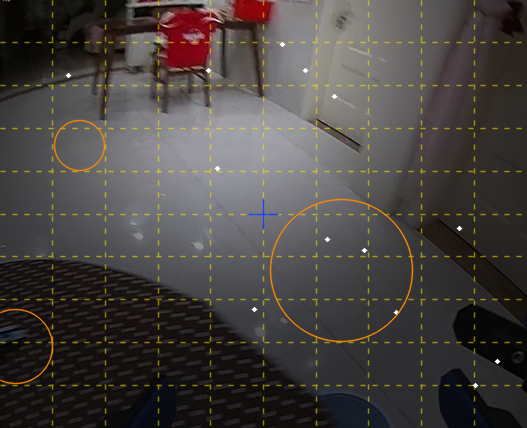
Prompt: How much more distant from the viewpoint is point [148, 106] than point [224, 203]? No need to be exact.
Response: Point [148, 106] is farther by 3 ft.

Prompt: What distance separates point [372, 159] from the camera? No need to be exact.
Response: Somewhere near 6 ft.

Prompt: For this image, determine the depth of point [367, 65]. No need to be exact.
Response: Roughly 7 ft from the viewpoint.

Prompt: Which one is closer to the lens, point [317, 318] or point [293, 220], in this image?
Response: That's point [317, 318].

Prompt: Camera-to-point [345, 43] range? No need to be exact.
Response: Maybe 8 ft.

